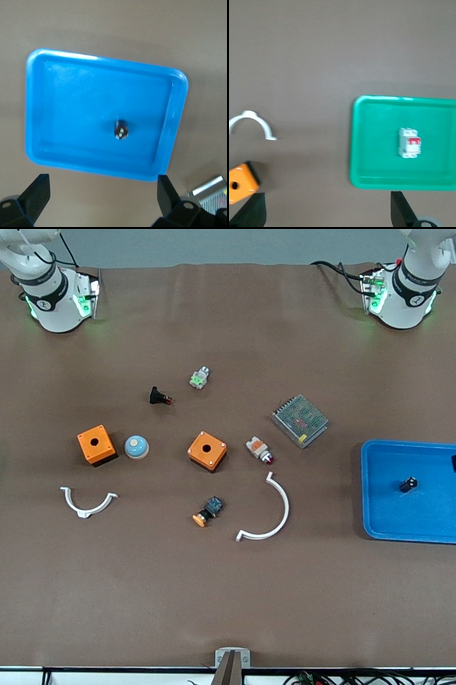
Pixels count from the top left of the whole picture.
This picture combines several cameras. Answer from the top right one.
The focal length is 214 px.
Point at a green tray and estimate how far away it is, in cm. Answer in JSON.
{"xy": [374, 150], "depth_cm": 62.0}
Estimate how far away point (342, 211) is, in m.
0.626
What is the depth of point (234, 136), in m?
0.593
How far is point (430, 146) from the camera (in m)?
0.627
